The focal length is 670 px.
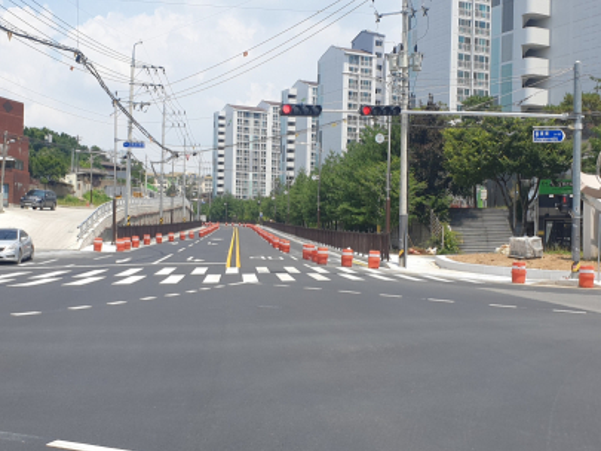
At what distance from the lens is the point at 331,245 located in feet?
180

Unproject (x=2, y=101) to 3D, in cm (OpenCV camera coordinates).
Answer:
(-3375, -1403, 7707)

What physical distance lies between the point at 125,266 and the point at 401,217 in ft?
42.8

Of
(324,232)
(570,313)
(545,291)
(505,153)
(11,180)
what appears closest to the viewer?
(570,313)

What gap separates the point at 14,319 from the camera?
12880 mm

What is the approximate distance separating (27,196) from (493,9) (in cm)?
5021

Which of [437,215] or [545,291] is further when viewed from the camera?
[437,215]

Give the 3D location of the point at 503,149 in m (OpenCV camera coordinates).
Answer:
(13.68, -5.13, 44.84)

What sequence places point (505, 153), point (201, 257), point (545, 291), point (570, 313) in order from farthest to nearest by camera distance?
point (505, 153), point (201, 257), point (545, 291), point (570, 313)

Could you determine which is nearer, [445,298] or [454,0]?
[445,298]

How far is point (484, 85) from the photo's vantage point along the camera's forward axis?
7517 centimetres

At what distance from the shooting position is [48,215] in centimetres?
5928

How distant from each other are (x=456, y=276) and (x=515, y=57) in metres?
42.2

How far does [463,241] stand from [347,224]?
52.8ft

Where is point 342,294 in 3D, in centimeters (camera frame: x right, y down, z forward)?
(116, 192, 1867)

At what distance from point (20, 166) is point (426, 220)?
4841 cm

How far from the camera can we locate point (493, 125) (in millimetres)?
46443

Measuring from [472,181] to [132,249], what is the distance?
78.0 feet

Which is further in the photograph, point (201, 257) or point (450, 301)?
point (201, 257)

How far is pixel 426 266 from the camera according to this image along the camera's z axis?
115ft

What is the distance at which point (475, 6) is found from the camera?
76220mm

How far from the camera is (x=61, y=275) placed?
24.1 meters

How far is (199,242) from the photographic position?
5830 centimetres
